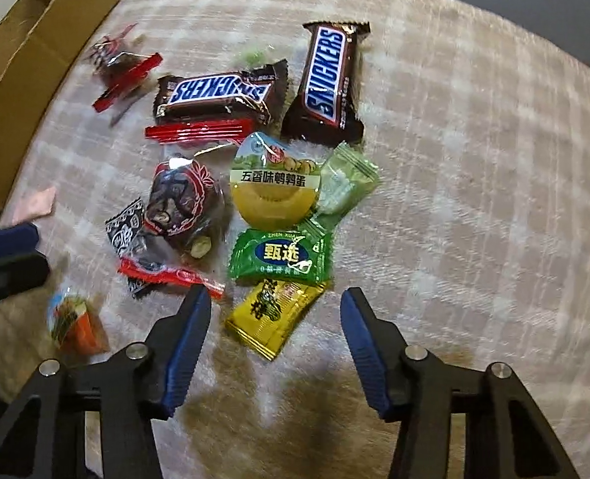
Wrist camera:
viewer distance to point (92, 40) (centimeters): 19.3
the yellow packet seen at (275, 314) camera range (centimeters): 13.7
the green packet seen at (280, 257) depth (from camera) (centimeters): 13.9
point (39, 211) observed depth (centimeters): 16.6
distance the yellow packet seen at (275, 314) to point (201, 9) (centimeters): 22.2
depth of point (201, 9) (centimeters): 17.9
